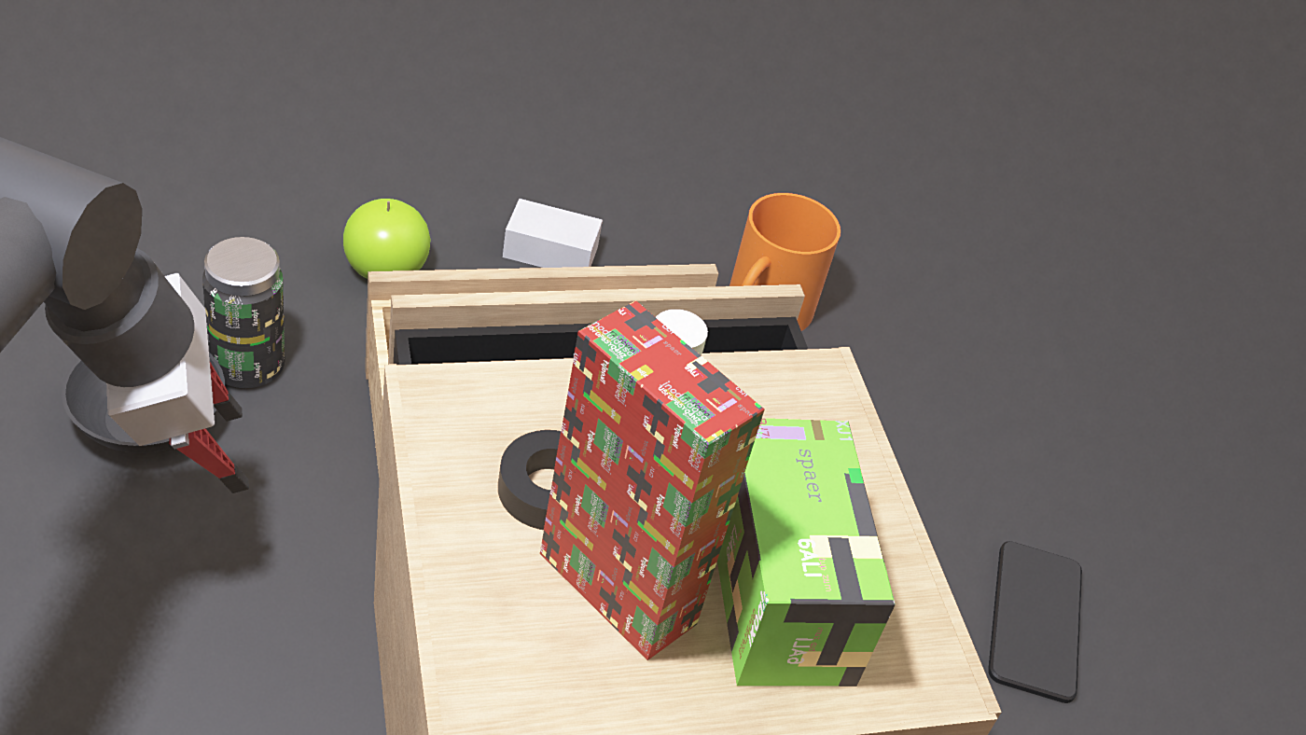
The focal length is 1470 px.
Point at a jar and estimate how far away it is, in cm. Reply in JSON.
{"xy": [244, 311], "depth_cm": 116.5}
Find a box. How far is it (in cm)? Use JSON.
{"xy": [803, 561], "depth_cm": 76.8}
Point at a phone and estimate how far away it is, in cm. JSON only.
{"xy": [1036, 622], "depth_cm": 118.4}
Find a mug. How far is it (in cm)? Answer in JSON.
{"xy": [791, 232], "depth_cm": 140.1}
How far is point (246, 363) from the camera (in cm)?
120.6
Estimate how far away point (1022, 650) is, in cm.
116.2
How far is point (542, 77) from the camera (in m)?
1.618
